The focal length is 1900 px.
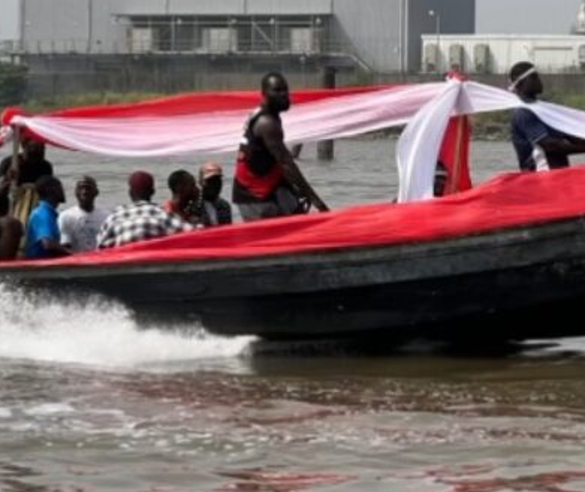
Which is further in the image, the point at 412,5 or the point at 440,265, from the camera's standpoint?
the point at 412,5

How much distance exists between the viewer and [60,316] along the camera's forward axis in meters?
12.1

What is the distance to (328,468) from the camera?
867 centimetres

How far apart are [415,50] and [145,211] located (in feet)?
207

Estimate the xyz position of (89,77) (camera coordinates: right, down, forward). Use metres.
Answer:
(-8.03, -6.68, 75.45)

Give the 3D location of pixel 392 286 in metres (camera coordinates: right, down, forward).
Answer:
(0.62, 0.25, 11.84)

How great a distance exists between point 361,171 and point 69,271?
29.7 m

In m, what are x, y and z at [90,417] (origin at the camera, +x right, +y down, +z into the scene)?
(-1.04, 0.89, 9.94)

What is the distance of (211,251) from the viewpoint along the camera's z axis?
11.9 meters

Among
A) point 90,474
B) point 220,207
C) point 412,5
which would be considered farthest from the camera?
point 412,5

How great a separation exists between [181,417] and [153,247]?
224 cm

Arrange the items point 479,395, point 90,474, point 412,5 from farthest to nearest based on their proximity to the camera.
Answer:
1. point 412,5
2. point 479,395
3. point 90,474

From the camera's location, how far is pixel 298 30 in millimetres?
74455

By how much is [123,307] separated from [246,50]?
6342 cm

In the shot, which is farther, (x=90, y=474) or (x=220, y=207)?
(x=220, y=207)

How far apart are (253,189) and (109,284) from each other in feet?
3.69

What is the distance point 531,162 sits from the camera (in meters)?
12.1

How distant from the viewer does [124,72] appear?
75.3 meters

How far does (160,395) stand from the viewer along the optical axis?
10.8 m

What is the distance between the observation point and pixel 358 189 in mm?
33998

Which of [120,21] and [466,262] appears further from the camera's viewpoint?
[120,21]

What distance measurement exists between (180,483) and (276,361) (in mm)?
4016

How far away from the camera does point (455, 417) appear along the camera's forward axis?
1015 centimetres
